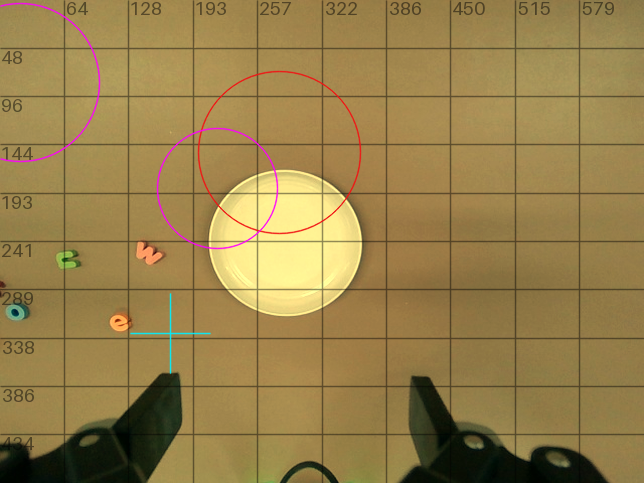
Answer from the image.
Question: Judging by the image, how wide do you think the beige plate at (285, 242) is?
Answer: Approximately 0.199 meters.

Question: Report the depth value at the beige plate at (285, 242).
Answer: Approximately 0.524 meters.

